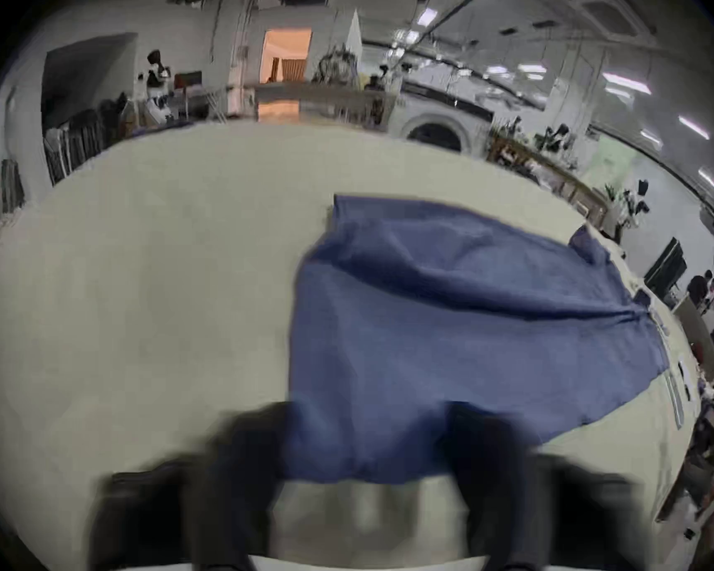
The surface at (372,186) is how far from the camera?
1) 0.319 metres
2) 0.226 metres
1
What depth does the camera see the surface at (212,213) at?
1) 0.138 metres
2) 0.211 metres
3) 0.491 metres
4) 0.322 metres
2
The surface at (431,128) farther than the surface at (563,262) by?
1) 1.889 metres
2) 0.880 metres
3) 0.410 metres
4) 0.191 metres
2
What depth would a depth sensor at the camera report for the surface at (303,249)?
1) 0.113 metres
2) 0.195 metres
2
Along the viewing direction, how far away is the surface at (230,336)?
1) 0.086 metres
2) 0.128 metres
2
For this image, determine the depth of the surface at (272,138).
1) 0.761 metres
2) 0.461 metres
2
